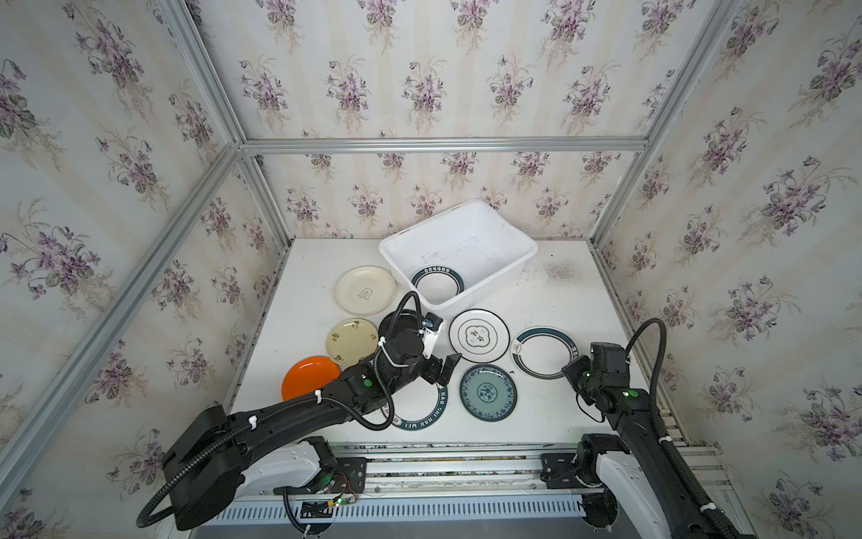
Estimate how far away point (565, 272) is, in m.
1.157
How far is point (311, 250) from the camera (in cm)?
121.4
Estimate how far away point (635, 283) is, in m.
1.091
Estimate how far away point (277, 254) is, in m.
1.226
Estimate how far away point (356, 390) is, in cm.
56.1
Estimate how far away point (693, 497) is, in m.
0.444
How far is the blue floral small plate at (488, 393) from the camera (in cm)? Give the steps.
Physical size ≈ 15.3 cm
Endpoints: (468, 413), (508, 373)
Size in pixels = sqrt((508 - 468)^2 + (413 - 373)^2) = 57 px
Focal length ≈ 330 px
Depth = focal length * physical size / size in pixels = 330 * 15.3 / 57 = 88.6 cm
